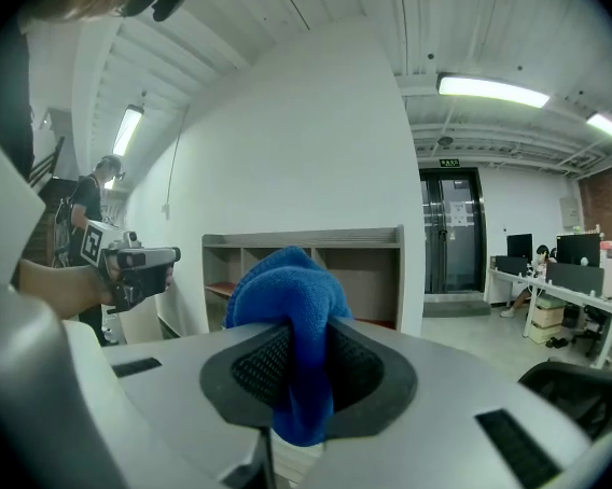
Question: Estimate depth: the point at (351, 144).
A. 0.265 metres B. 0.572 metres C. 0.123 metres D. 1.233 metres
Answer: B

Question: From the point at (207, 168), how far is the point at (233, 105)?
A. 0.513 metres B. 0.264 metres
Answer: A

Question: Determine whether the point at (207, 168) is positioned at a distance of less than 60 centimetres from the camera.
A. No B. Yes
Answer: A

